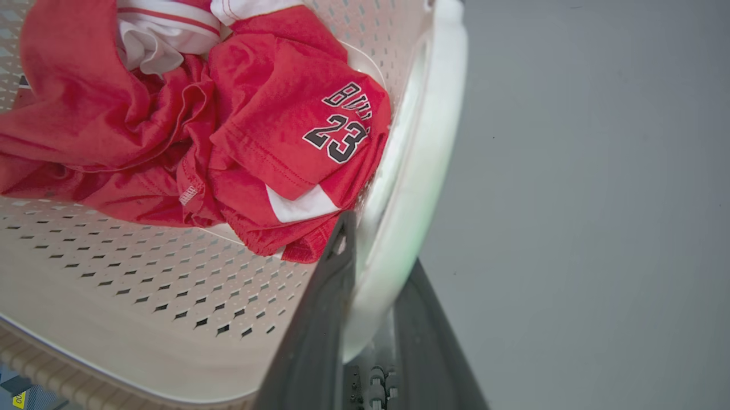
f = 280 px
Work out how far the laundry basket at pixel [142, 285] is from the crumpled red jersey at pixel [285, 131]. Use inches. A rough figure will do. 6 inches.
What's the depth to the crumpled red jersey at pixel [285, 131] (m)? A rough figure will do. 0.22 meters.
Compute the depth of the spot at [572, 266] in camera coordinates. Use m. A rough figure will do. 0.44 meters.
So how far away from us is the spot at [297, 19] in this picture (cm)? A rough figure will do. 25 centimeters.
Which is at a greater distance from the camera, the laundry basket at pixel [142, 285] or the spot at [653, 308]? The spot at [653, 308].
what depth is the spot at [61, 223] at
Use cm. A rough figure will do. 21 centimeters.
